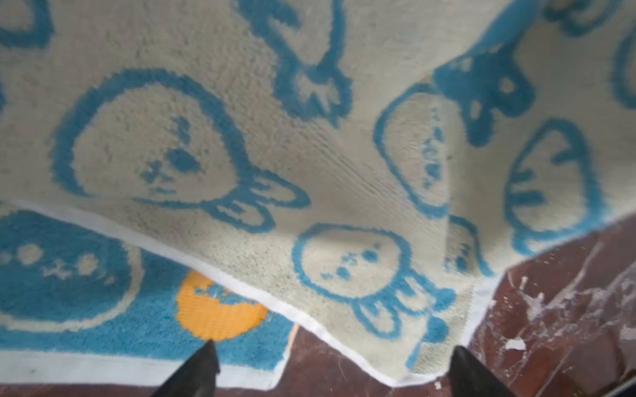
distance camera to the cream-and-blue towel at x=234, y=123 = 0.103 m
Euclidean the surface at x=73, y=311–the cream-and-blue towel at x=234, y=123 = 0.088 m
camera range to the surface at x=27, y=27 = 0.082 m
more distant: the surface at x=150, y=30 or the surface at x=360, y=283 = the surface at x=360, y=283
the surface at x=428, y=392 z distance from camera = 0.198 m
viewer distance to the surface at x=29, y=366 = 0.111 m
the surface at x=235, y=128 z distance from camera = 0.103 m
